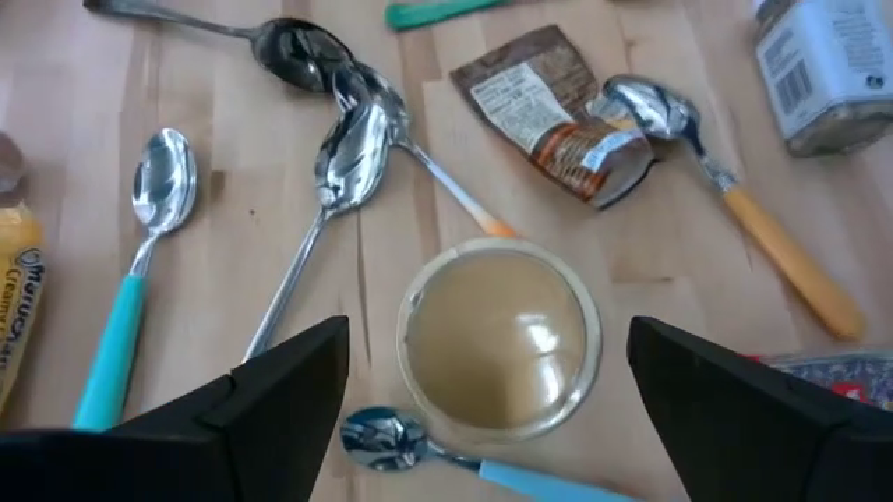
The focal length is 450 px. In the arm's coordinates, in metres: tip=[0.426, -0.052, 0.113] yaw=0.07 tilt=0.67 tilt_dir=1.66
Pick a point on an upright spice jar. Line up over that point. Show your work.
Upright spice jar: pixel (498, 332)
Where the gripper would land: (488, 343)
Offset right in the image ≈ 0.003 m
Offset up in the image ≈ 0.004 m
Image right, in the arm's axes = (cos(yaw), sin(yaw)) = (cos(0.07), sin(0.07)) = (0.998, 0.070)
Image up, in the arm's axes = (-sin(yaw), cos(yaw)) = (-0.070, 0.998)
Move = offset right × image right + offset up × image up = 0.003 × (0.998, 0.070) + 0.004 × (-0.070, 0.998) = (0.003, 0.004) m
Goal = tip + move = (0.426, -0.052) + (0.003, 0.004) = (0.429, -0.048) m
Distance to move = √(0.003² + 0.004²) = 0.005 m
Already lined up (within 0.02 m)? 0.005 < 0.02, so yes
